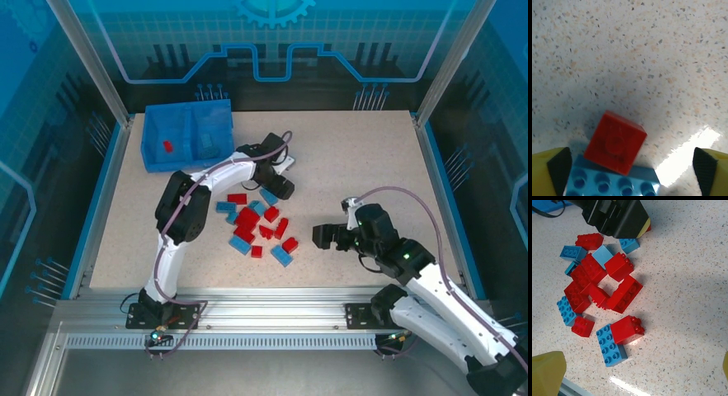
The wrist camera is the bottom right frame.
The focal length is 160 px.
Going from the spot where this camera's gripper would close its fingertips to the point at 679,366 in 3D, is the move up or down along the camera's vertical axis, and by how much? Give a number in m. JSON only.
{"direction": "down", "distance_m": 0.061}

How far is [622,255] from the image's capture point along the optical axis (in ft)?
0.969

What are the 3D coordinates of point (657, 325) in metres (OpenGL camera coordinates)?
(0.045, -0.043, -0.252)

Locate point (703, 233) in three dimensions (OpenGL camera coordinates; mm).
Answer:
(123, 109, -259)

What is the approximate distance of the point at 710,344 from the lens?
0.207 metres

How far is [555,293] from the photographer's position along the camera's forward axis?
1.322ft

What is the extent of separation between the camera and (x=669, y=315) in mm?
247

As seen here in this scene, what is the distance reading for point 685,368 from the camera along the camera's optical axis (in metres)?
0.214

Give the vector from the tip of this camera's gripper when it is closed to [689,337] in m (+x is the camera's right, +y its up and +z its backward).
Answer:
(0.077, -0.021, -0.131)

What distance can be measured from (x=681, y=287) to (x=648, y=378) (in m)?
0.148

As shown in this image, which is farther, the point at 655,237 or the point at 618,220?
the point at 655,237

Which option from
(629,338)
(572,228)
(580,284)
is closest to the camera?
(629,338)

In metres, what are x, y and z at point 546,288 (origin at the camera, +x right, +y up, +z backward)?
(-0.213, 0.025, -0.425)

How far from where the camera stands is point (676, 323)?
0.780ft

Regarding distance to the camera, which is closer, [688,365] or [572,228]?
[688,365]

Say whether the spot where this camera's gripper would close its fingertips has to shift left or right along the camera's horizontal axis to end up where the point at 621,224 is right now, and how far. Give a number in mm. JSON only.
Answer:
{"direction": "left", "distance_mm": 20}

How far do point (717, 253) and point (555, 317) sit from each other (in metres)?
0.354

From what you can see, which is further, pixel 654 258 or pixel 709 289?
pixel 654 258

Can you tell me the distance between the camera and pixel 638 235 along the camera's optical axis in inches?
9.67

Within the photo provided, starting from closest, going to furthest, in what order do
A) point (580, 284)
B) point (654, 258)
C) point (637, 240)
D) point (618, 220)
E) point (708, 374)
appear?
point (708, 374)
point (618, 220)
point (654, 258)
point (637, 240)
point (580, 284)

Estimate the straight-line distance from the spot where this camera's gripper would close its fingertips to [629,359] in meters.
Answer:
0.179

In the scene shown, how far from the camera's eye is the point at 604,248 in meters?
0.314

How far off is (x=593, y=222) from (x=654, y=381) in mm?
240

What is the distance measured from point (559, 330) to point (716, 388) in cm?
31.4

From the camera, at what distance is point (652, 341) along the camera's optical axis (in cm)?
24.9

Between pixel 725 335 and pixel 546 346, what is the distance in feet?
1.167

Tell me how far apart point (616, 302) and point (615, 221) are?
122 millimetres
